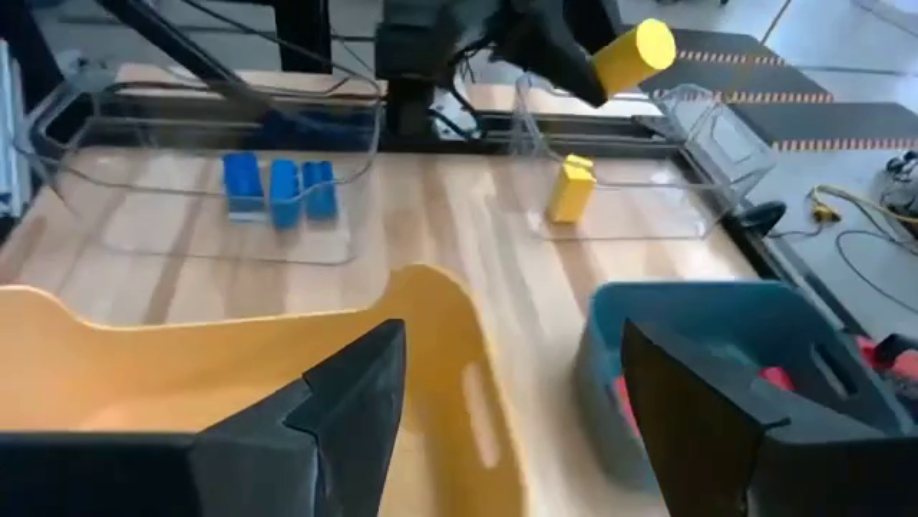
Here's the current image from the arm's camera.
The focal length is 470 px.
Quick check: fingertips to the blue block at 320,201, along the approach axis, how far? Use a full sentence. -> Projected onto the approach axis, the distance from the fingertips to the blue block at 320,201 comes to 35.4 cm.
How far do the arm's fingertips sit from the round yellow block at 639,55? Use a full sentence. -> The round yellow block at 639,55 lies roughly 22.3 cm from the fingertips.
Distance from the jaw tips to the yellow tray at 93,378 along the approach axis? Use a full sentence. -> In the pointing direction, the distance still to close between the jaws and the yellow tray at 93,378 is 15.1 cm.
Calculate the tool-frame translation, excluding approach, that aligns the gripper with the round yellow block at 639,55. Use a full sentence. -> Aligning the claw with the round yellow block at 639,55 in the tool frame takes 8.7 cm to the right and 7.3 cm up.
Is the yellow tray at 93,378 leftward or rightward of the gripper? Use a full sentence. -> The side of the gripper that the yellow tray at 93,378 is on is the left.
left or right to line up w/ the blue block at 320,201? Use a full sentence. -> To center on the blue block at 320,201, the arm must translate left.
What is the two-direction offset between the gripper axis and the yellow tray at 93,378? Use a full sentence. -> Aligning the claw with the yellow tray at 93,378 in gripper coordinates takes 24.6 cm to the left and 11.5 cm down.
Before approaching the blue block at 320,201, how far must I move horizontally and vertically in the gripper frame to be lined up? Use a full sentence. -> Aligning the claw with the blue block at 320,201 in the gripper frame takes 15.3 cm to the left and 4.9 cm down.
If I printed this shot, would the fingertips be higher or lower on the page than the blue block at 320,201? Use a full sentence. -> The fingertips are lower in the shot.
